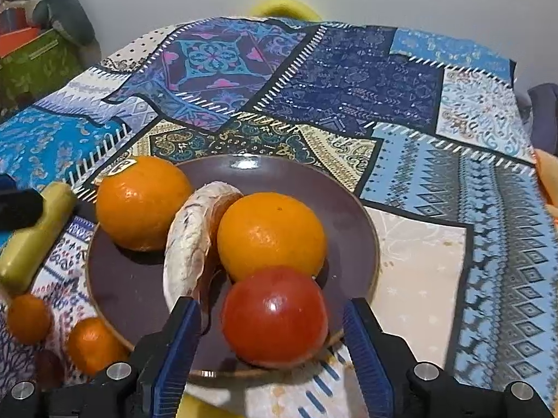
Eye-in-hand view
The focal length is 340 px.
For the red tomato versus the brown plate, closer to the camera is the red tomato.
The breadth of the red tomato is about 4.7 cm.
